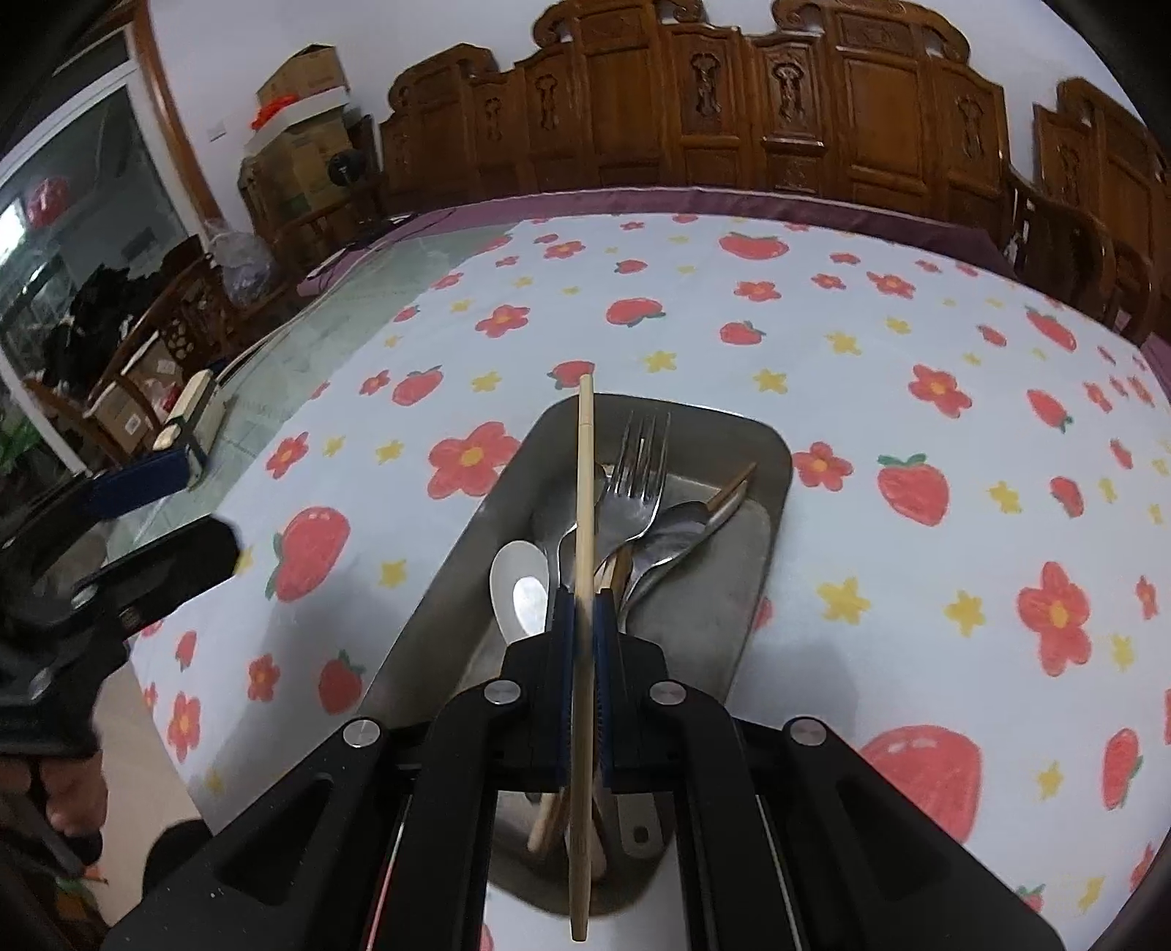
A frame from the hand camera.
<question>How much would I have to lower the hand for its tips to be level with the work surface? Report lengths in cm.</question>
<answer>7.6 cm</answer>
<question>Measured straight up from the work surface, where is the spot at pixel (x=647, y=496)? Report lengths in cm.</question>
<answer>3.8 cm</answer>
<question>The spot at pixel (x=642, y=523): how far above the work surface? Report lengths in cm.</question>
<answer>3.5 cm</answer>
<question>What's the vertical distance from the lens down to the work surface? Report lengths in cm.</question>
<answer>19.7 cm</answer>
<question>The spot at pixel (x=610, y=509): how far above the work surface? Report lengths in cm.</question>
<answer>3.6 cm</answer>
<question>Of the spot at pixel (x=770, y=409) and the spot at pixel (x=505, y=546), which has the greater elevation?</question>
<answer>The spot at pixel (x=505, y=546)</answer>
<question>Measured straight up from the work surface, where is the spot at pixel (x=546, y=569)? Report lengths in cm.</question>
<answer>2.3 cm</answer>
